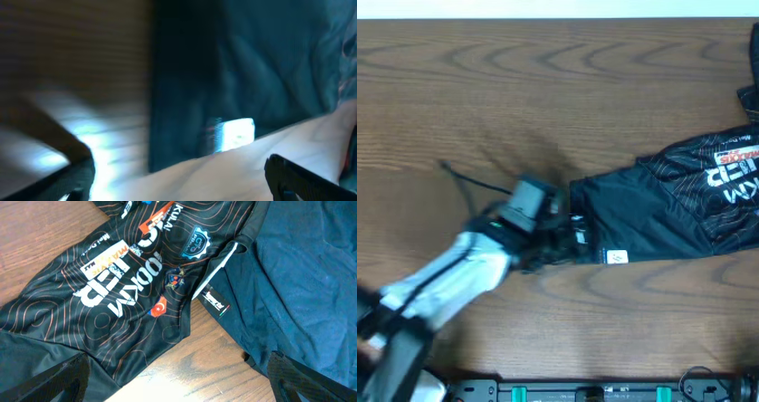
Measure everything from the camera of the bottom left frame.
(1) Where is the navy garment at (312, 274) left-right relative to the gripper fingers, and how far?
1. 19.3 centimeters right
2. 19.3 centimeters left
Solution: 1. 19.3 centimeters right
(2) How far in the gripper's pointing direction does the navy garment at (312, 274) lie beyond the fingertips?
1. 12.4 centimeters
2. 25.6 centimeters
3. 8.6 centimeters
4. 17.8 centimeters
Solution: 4. 17.8 centimeters
